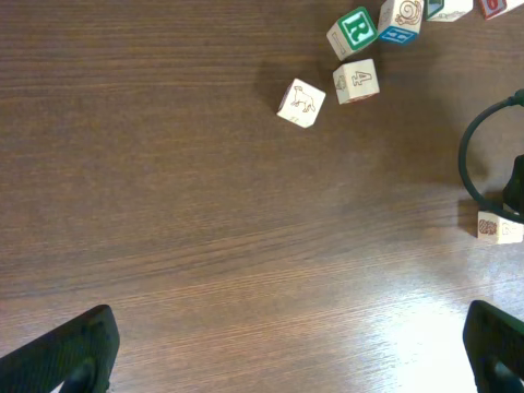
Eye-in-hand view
**If I wanted my jaws lined up with the plain pale cube at column 500, row 230, how far would I slide sideways, in inches? Round it. Say it as you would aloud.**
right eight inches

**How far forward, along the gripper's axis, is the plain pale cube at column 500, row 230 from the tips of the jaws, in inches? Round it. Say it as you would aloud.**
nine inches

**if the hand moves 5 inches straight ahead, does it still fall short of the block at column 304, row 98**
yep

